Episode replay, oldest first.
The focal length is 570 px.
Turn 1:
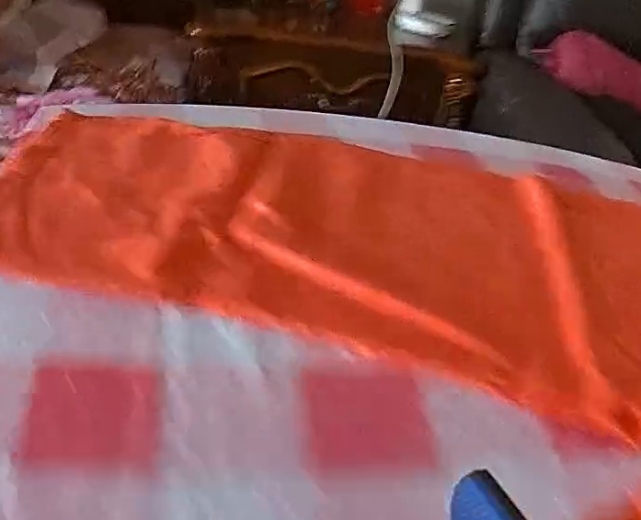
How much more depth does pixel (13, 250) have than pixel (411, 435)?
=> About 4.2 centimetres.
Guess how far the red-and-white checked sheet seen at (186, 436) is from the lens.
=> About 20.8 centimetres.
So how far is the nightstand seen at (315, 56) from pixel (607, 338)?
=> About 86.8 centimetres.
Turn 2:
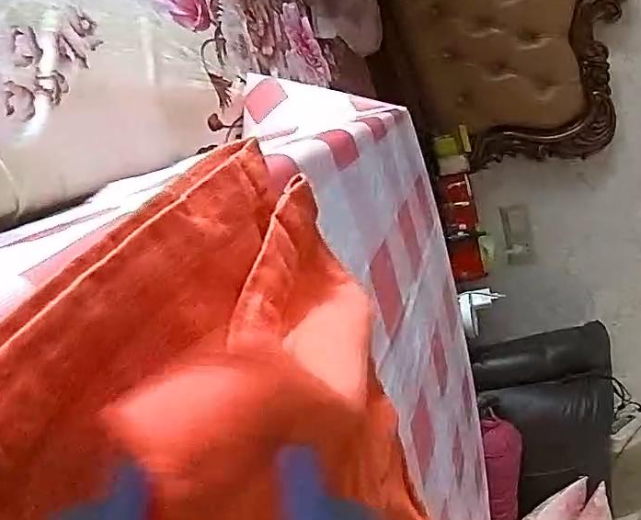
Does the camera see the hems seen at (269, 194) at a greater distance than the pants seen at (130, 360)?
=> Yes.
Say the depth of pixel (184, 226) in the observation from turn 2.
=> About 16.2 centimetres.
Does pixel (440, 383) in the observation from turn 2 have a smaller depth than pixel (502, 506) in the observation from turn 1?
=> No.
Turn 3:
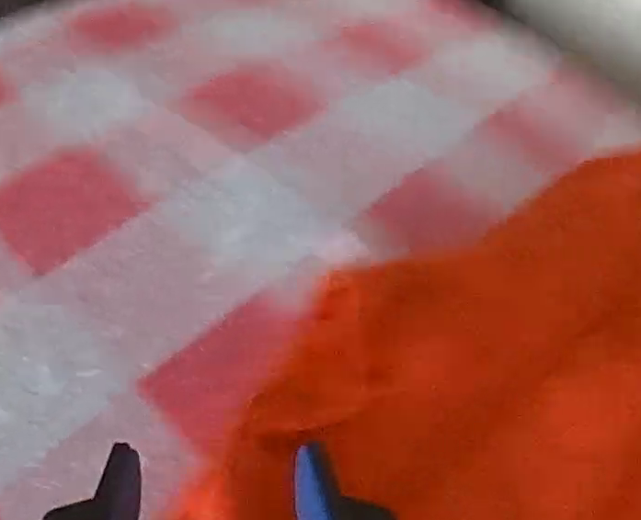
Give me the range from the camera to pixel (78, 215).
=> About 20.1 centimetres.
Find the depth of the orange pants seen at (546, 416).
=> About 17.6 centimetres.
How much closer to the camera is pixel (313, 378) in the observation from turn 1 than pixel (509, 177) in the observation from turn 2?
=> 138.0 centimetres.
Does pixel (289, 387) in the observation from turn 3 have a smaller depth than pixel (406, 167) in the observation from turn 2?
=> Yes.
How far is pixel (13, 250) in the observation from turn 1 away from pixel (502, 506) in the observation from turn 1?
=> About 26.9 centimetres.
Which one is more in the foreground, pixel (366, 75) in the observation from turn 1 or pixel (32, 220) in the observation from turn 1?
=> Pixel (32, 220) in the observation from turn 1.
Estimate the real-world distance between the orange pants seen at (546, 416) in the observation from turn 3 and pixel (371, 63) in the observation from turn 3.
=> About 21.9 centimetres.
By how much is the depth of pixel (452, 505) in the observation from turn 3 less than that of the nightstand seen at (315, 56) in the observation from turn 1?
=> 87.7 centimetres.
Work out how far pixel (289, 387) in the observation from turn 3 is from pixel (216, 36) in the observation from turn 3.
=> About 22.3 centimetres.
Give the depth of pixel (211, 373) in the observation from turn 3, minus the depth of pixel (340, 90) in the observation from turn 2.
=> -103.3 centimetres.
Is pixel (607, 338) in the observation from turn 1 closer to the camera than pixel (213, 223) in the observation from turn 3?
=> No.
